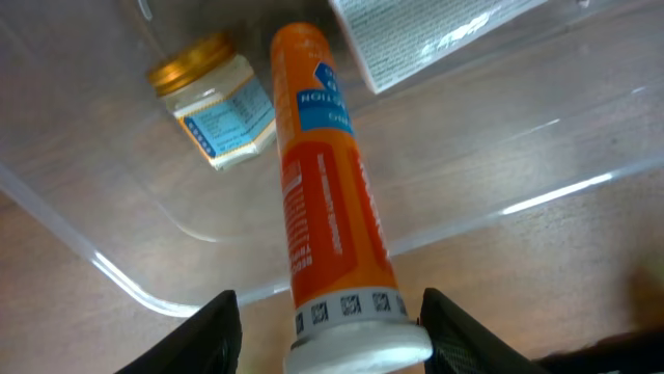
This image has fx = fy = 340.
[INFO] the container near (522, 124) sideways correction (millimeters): 112 to the right
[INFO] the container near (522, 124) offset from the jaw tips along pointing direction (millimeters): 122
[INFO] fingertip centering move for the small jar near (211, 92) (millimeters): 47 to the left and 47 up
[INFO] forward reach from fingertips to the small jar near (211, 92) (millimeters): 65
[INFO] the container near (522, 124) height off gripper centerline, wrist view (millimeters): 19 up
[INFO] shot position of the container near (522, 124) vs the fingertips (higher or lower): higher
